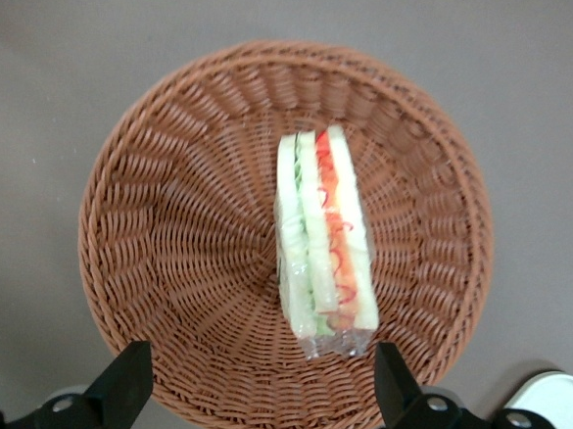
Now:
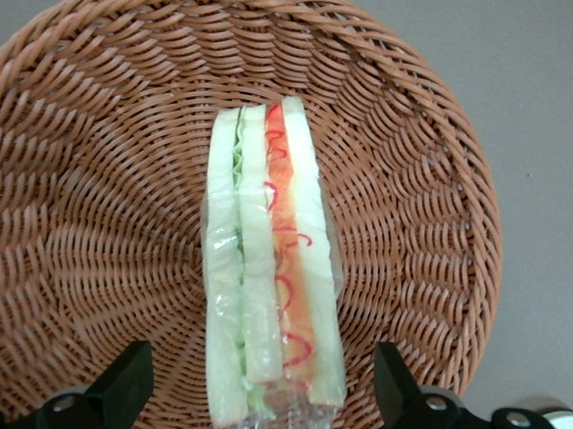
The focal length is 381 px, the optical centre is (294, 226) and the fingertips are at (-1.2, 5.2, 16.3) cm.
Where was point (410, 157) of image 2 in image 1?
[423, 167]
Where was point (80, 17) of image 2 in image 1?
[192, 79]
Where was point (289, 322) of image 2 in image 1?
[340, 278]
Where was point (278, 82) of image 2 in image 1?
[323, 113]
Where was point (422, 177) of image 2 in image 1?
[432, 182]
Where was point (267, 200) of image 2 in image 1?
[321, 200]
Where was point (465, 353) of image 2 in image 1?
[467, 314]
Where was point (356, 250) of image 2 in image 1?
[382, 238]
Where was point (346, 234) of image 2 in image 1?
[375, 226]
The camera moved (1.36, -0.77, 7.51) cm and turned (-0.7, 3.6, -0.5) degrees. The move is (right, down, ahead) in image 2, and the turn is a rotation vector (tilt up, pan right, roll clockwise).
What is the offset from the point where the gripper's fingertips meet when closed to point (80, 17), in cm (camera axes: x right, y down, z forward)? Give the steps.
Match in image 1: (192, 79)
Lens distortion: small
With the camera's turn undone = (192, 79) rotated by (0.7, -3.6, 0.5) degrees = (167, 70)
Parallax in x = 167 - 80 = 87 px
Pixels from centre = 167 - 294 = -127 px
Depth = (focal length * move right - pixels from centre * move ahead) / parallax = (381 * 1.36 - (-127) * 7.51) / 87 = (518.16 - (-953.77)) / 87 = 1471.93 / 87 = 16.9 cm
Right of the camera ≈ -9.6 cm
Down from the camera ≈ -9.4 cm
Offset = (right, down, depth) - fingertips = (-9.6, -9.4, 16.9) - (-1.2, 5.2, 16.3) = (-8.4, -14.6, 0.6) cm
Would the fingertips close on that exact spot? no
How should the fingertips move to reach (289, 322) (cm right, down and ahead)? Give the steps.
Match in image 1: (340, 278)
Lens distortion: small
With the camera's turn undone = (340, 278) rotated by (0.7, -3.6, 0.5) degrees = (315, 273)
Parallax in y = 273 - 322 = -49 px
Pixels from centre = 273 - 226 = 47 px
Depth = (focal length * move down - pixels from centre * move ahead) / parallax = (381 * (-0.77) - 47 * 7.51) / (-49) = (-293.37 - 352.97) / (-49) = -646.34 / (-49) = 13.2 cm
Right of the camera = (x - centre x) * depth / focal length = (289 - 294) * 13.2 / 381 = -0.2 cm
Down from the camera = (y - centre y) * depth / focal length = (322 - 226) * 13.2 / 381 = 3.3 cm
Offset = (right, down, depth) - fingertips = (-0.2, 3.3, 13.2) - (-1.2, 5.2, 16.3) = (1.0, -1.9, -3.1) cm
Would the fingertips close on that exact spot? no
